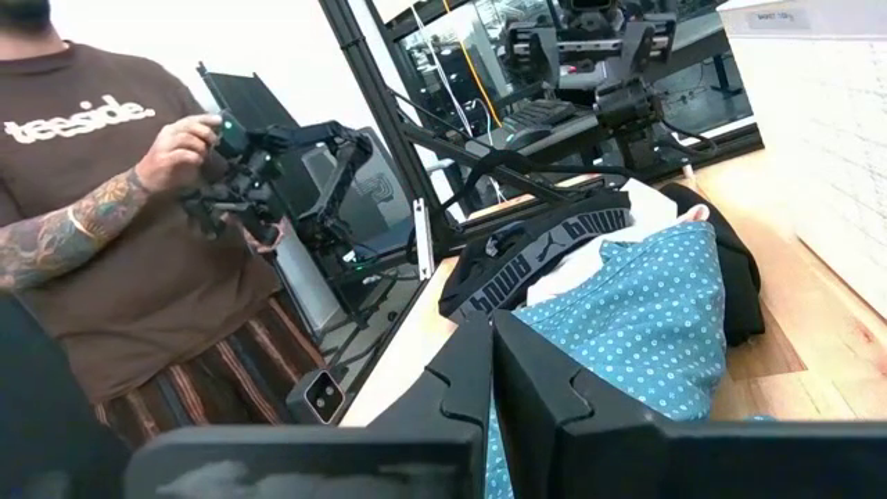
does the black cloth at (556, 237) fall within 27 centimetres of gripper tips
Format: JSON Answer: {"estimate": false}
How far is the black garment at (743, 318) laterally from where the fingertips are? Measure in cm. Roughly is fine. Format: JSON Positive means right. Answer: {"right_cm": 20}
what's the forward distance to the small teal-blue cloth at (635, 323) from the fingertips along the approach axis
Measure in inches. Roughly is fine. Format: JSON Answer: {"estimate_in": 6}
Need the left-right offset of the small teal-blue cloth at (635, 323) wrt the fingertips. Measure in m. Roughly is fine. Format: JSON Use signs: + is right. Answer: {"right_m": 0.10}
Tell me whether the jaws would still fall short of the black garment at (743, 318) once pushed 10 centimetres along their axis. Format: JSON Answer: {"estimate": true}
